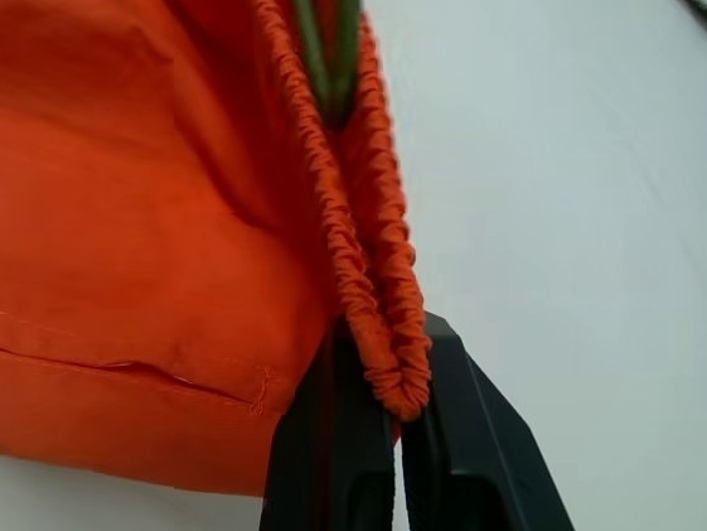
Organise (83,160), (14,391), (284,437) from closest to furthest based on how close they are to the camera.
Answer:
1. (284,437)
2. (14,391)
3. (83,160)

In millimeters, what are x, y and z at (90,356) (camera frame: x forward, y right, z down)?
(100, -55, 19)

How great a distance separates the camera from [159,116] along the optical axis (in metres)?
0.138

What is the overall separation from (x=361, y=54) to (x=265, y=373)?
0.064 metres

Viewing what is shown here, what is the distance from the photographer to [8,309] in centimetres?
10.2

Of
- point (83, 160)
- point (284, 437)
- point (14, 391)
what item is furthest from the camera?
point (83, 160)

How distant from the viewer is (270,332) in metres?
0.108

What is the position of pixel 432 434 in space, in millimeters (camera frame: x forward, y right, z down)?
(62, 10, 21)

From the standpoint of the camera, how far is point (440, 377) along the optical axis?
6.5 centimetres

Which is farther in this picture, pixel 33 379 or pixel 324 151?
pixel 33 379

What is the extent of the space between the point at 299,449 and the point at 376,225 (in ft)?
0.101

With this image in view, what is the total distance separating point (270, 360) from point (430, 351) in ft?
0.153

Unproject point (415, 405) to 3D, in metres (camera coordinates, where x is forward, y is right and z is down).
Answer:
(0.063, 0.008, 0.018)

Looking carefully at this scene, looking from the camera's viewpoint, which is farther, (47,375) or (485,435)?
(47,375)

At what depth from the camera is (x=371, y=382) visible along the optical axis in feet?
0.210

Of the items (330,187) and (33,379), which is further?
(33,379)

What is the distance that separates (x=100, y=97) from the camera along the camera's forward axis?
13.5cm

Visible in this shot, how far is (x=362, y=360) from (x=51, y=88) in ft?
0.404

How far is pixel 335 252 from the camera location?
0.068 metres

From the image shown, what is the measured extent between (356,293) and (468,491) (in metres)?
0.028

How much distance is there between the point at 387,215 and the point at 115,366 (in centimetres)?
6.9

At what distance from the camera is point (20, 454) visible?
94 millimetres

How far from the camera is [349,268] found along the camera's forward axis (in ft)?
0.222
